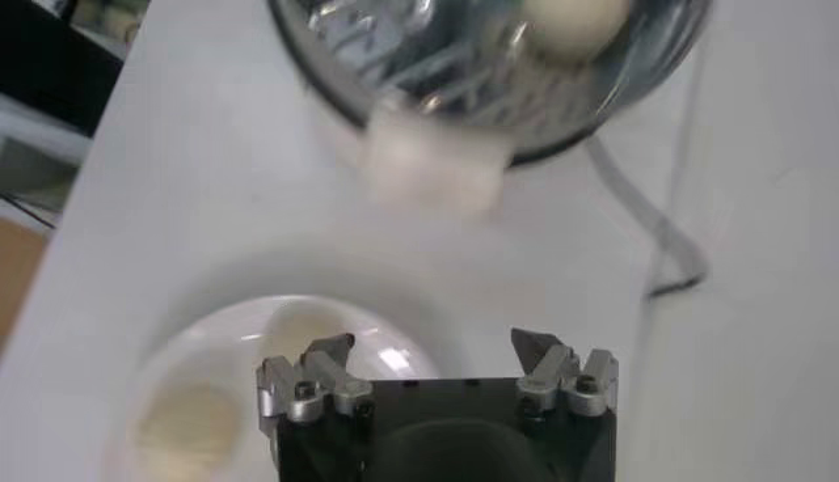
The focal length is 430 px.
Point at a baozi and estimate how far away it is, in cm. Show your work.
Pixel: (570, 20)
Opposite edges: (531, 32), (618, 32)
Apparent size = 618 - 531 = 87 px
Actual size ≈ 5.9 cm
Distance from the camera = focal length · actual size / apparent size = 430 · 5.9 / 87 = 29.2 cm
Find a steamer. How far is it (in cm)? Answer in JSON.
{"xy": [328, 66], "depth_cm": 29.6}
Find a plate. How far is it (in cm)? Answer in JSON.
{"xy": [210, 341], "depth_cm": 38.6}
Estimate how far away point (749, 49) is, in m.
0.524
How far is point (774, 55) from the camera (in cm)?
52.9
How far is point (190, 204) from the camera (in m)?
0.415
